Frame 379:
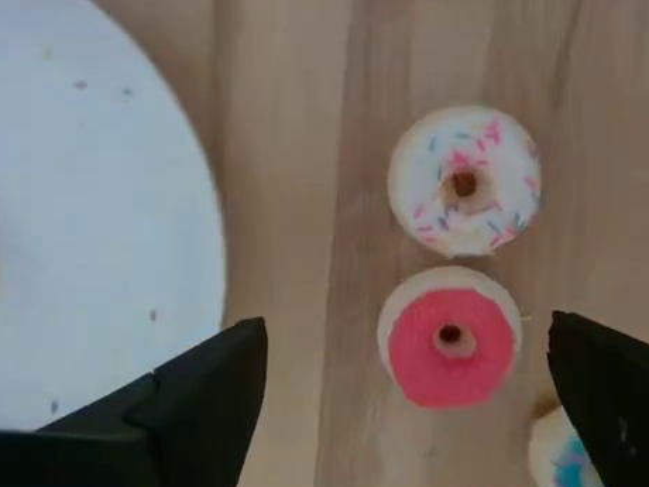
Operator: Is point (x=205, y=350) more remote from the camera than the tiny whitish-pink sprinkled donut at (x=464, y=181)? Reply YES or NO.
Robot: NO.
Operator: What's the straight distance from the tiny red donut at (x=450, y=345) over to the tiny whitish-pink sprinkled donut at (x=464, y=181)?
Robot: ~0.059 m.
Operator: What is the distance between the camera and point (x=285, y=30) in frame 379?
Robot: ~0.156 m.
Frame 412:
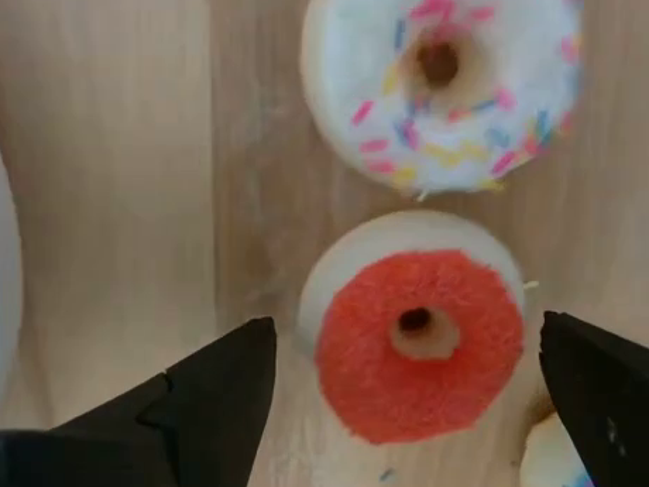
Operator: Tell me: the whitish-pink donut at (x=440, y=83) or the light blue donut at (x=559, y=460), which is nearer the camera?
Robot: The whitish-pink donut.
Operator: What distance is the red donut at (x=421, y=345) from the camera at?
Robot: ~0.097 m.
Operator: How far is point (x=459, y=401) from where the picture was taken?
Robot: ~0.095 m.
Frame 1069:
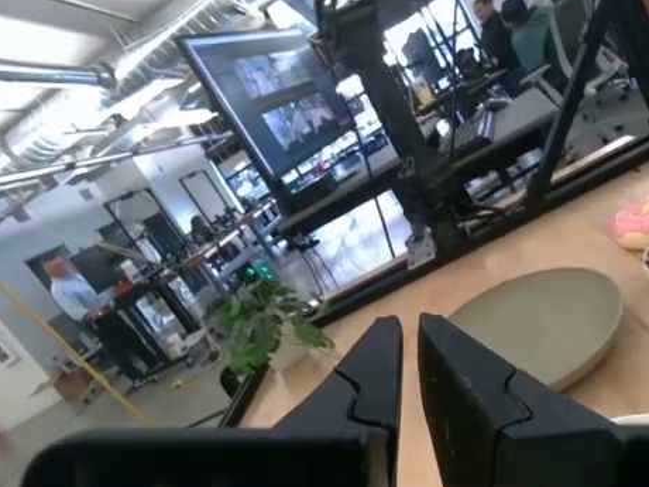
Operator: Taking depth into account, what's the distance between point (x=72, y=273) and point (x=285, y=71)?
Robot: ~3.532 m.
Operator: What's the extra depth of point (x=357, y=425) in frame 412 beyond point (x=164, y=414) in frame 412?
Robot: ~0.031 m.
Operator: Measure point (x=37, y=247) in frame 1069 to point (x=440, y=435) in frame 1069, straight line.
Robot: ~5.006 m.
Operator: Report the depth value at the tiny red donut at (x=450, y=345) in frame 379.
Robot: ~0.162 m.
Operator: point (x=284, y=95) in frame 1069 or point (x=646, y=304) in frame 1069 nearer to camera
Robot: Point (x=646, y=304) in frame 1069.
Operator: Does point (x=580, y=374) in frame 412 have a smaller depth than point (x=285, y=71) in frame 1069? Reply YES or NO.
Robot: YES.
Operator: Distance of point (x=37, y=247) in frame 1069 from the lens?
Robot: ~4.349 m.
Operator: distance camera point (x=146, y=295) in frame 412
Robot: ~0.112 m.
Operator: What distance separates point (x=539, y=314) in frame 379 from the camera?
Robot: ~0.165 m.
